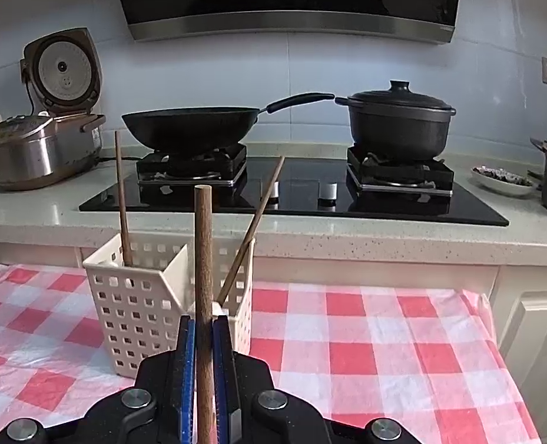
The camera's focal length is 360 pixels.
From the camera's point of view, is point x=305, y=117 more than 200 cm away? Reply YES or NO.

NO

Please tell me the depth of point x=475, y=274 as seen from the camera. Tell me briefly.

Looks like 53.7 cm.

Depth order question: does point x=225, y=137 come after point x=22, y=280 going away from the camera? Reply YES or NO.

YES

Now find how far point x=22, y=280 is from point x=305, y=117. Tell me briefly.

About 85.2 cm.

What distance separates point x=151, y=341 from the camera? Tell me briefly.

Depth: 32.4 cm.

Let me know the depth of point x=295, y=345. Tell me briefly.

42.5 cm from the camera.

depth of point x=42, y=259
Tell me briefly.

Close to 58.0 cm.

